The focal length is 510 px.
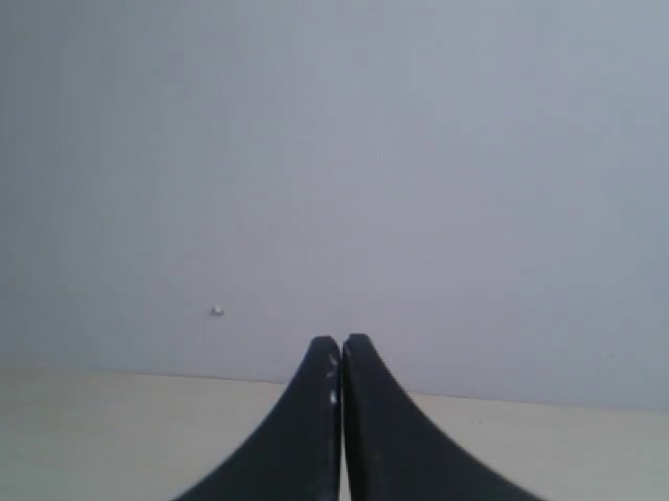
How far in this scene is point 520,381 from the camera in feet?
2.27

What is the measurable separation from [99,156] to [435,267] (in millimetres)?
522

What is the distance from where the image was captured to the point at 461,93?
2.001 feet

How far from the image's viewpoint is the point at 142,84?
2.376 ft

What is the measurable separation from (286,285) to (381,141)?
253 millimetres

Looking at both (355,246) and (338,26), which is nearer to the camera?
(338,26)

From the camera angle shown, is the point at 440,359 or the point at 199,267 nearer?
the point at 440,359

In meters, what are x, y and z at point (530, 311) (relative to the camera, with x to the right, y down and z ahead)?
(0.248, 0.103, 0.653)

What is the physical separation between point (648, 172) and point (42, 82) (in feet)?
2.67

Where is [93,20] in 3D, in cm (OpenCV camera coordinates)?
(-32.9, -28.9, 71.4)

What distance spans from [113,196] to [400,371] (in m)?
0.51

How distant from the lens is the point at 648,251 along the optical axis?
594 millimetres

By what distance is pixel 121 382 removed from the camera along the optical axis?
2.785 feet

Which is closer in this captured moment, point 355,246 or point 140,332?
point 355,246

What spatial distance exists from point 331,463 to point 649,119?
2.000 feet

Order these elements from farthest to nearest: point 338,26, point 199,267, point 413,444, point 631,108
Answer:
point 199,267
point 338,26
point 631,108
point 413,444

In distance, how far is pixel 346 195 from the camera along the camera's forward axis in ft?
2.25

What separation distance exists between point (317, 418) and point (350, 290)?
2.105ft

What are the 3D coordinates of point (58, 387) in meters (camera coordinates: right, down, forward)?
(-0.453, 0.260, 0.857)

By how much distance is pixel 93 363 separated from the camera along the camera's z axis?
0.91m

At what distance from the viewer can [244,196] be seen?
0.73 metres

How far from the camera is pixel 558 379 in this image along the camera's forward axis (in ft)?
2.21

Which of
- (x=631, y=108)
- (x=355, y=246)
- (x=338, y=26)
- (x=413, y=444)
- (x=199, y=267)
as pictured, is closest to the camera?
(x=413, y=444)
